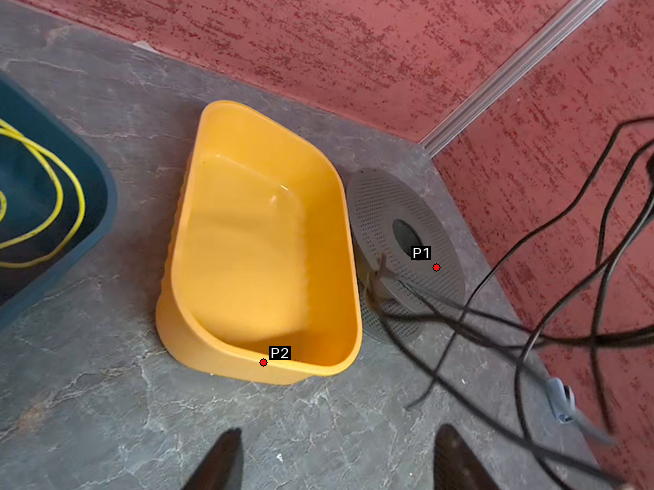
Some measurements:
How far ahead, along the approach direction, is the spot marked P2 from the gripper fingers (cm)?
13.0 cm.
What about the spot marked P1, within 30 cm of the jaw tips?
No.
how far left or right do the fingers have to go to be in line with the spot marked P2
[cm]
4.7 cm left.
